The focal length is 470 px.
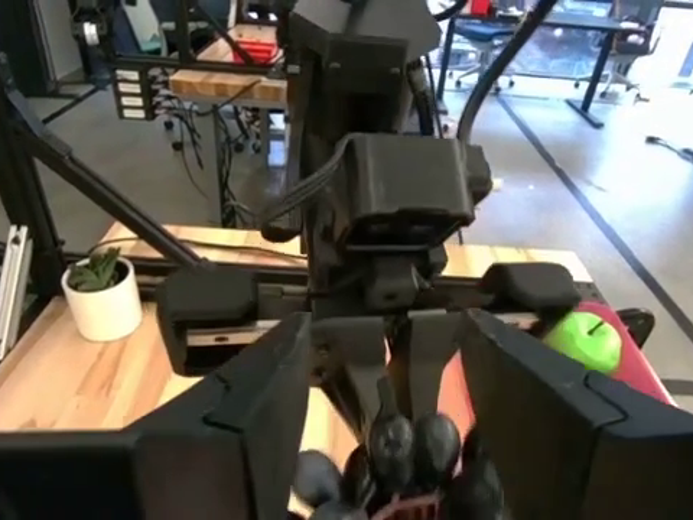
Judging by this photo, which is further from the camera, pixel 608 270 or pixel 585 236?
pixel 585 236

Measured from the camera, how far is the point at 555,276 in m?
0.216

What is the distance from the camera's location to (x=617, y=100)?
4.730 metres

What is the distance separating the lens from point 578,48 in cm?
439.9

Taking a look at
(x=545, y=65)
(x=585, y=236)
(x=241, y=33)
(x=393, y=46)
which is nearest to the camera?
(x=393, y=46)

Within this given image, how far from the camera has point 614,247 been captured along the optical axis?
2456 millimetres

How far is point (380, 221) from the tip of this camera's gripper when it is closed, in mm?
67

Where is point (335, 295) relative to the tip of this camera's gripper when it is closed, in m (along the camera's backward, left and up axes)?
(-0.094, 0.016, 0.003)

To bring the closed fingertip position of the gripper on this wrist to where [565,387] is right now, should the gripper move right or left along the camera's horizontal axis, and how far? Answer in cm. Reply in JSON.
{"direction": "right", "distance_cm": 2.1}

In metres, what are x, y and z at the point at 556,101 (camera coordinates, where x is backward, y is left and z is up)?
(-4.710, -2.134, 1.605)

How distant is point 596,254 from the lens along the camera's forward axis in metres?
2.376

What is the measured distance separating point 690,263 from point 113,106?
13.132 feet

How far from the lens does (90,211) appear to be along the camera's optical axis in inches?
89.25

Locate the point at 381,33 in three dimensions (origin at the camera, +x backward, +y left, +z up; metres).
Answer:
(-0.187, -0.014, 0.091)

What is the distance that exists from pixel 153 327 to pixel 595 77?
498.2 cm

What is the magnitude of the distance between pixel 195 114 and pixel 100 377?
4.104ft

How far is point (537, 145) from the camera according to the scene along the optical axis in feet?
11.994

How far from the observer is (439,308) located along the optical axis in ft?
0.690

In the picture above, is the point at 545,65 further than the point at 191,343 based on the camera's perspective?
Yes

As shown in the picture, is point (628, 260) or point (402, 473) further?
point (628, 260)

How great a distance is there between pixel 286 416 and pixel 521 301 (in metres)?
0.156

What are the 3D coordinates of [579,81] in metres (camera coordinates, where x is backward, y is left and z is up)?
(-4.566, -2.302, 1.760)

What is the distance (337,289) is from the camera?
20.4 cm

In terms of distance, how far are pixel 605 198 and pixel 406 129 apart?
316.0 centimetres

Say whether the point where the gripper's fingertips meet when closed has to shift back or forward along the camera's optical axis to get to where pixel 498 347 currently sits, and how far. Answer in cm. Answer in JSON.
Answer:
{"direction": "back", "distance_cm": 2.2}

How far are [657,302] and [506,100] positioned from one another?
10.257 feet

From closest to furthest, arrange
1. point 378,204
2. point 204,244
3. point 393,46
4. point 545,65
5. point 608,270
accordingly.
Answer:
point 378,204, point 393,46, point 204,244, point 608,270, point 545,65
